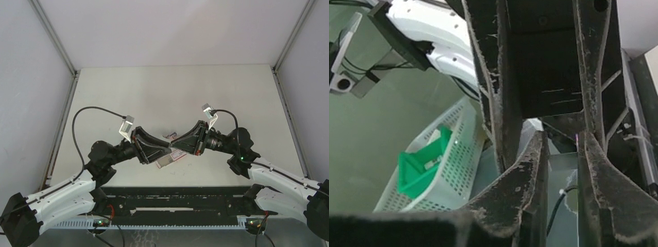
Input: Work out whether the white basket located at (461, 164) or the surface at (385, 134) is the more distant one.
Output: The surface at (385, 134)
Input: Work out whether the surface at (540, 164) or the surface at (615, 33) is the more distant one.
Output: The surface at (615, 33)
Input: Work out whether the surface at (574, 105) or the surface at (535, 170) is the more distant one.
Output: The surface at (574, 105)
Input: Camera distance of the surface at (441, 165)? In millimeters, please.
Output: About 793 mm
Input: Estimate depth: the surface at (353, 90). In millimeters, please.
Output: About 909 mm
